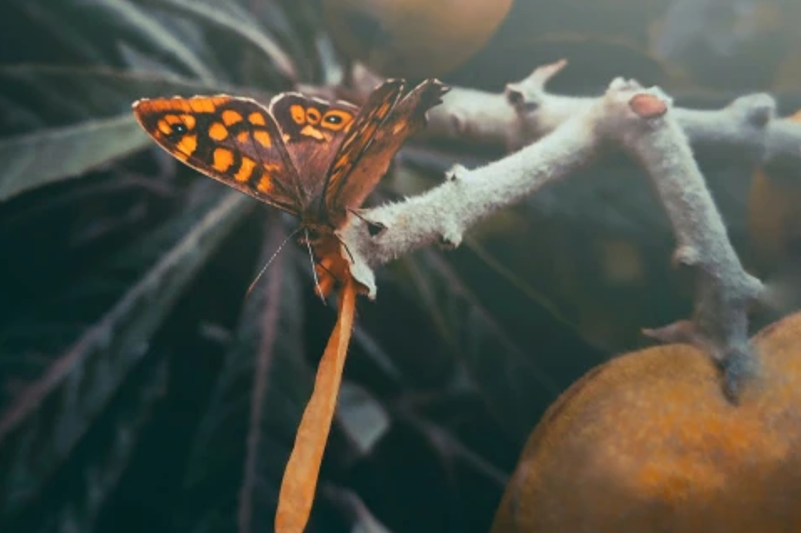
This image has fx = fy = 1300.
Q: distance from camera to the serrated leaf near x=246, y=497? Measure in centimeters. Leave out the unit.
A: 21.5
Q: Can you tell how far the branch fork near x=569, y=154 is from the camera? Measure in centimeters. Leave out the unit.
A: 19.2
